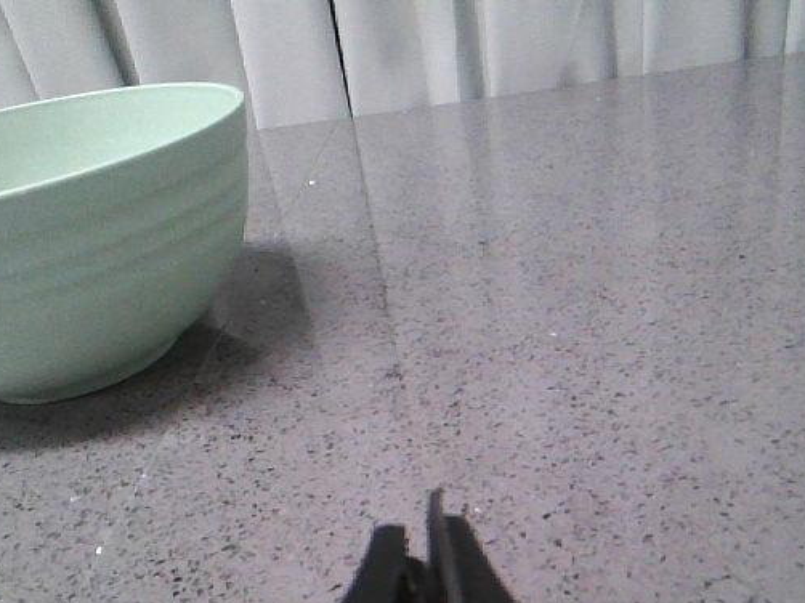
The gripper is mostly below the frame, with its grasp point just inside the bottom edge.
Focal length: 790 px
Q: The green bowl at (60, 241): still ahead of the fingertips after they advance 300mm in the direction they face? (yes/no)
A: no
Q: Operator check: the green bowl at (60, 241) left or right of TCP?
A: left
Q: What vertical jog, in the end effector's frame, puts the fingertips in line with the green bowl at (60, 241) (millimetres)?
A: up: 19mm
